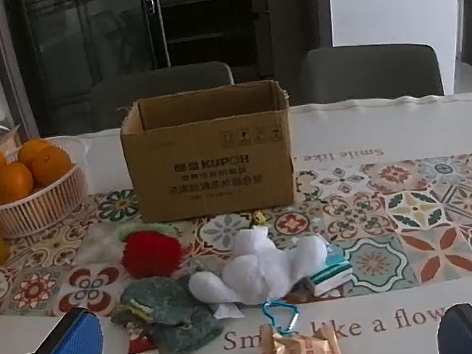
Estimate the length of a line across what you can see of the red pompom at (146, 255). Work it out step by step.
Real size ~ 7.8 cm
Endpoints: (122, 255), (183, 255)
Size in pixels = 183 - 122 = 61 px
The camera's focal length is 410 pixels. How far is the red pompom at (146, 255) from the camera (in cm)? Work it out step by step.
Depth = focal length * real size / size in pixels = 410 * 7.8 / 61 = 52.4 cm
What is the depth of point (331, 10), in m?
1.594
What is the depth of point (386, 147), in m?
0.749
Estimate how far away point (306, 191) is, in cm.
64.6
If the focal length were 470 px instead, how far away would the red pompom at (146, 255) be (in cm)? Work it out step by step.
Depth = focal length * real size / size in pixels = 470 * 7.8 / 61 = 60.1 cm
